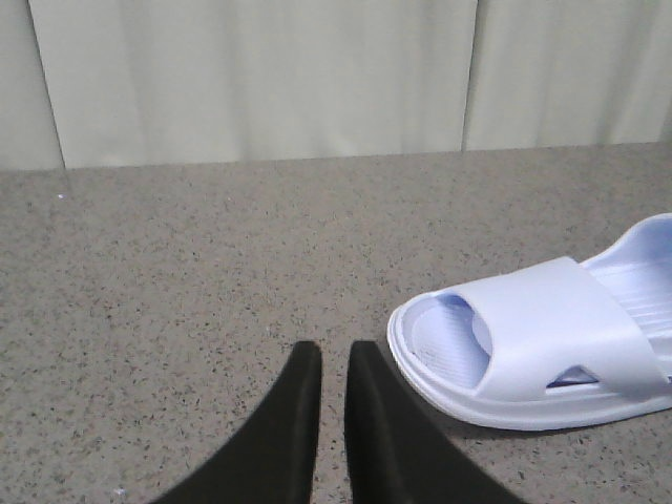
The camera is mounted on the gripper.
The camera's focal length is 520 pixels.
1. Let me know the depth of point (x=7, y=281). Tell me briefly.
37.8 centimeters from the camera.
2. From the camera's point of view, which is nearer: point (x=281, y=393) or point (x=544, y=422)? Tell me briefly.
Point (x=281, y=393) is in front.
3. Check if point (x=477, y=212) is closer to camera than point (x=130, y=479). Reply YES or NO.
NO
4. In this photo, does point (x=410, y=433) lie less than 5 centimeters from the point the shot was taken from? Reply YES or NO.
NO
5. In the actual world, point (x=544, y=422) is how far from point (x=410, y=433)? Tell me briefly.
Straight line: 22.5 centimeters.
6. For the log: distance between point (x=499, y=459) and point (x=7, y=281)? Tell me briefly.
The distance is about 34.9 centimeters.
